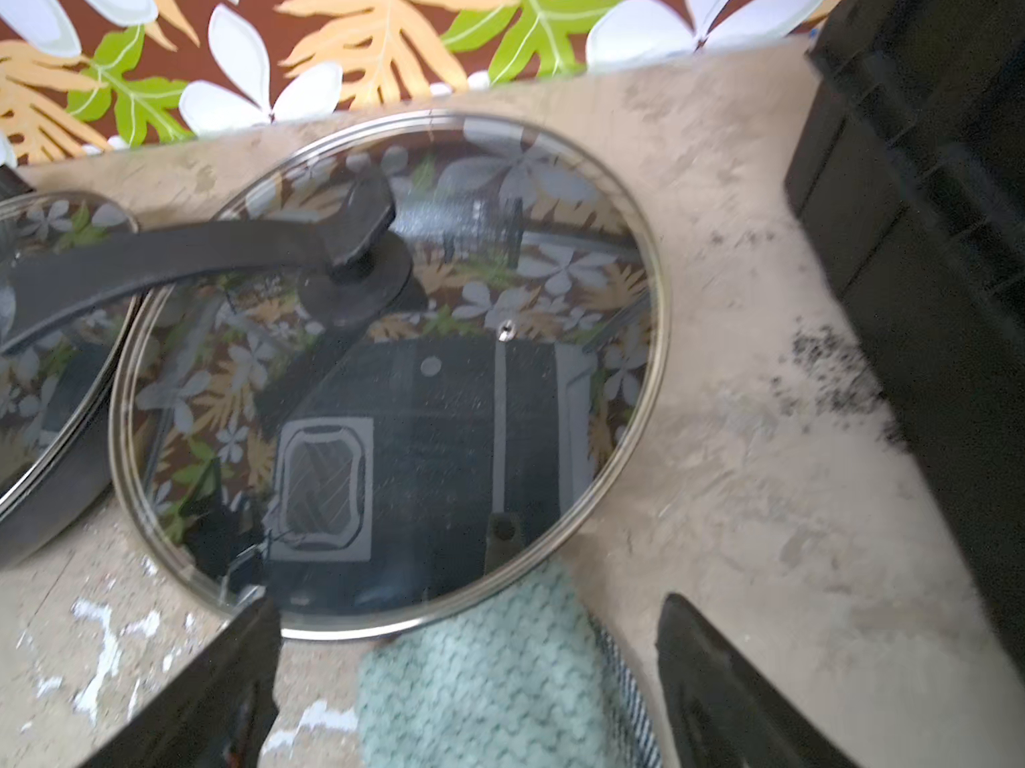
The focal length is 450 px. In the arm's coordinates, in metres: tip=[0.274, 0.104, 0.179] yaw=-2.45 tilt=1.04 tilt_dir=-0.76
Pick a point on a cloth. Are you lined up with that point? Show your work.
Cloth: pixel (484, 681)
Where the gripper would land if lowered vertically: (524, 650)
Gap right in the image: about -0.019 m
Gap up in the image: about -0.012 m
Image right, in the arm's axes = (cos(yaw), sin(yaw)) = (cos(-2.45), sin(-2.45)) = (-0.770, -0.638)
Image up, in the arm's axes = (-sin(yaw), cos(yaw)) = (0.638, -0.770)
Move = gap right * image right + gap up * image up = -0.019 * (-0.770, -0.638) + (-0.012) * (0.638, -0.770) = (0.007, 0.021) m
Target = tip + move = (0.274, 0.104) + (0.007, 0.021) = (0.281, 0.125) m
Length of the move = sqrt(0.007^2 + 0.021^2) = 0.022 m
Lined up (within 0.02 m)? 0.022 >= 0.02, so no
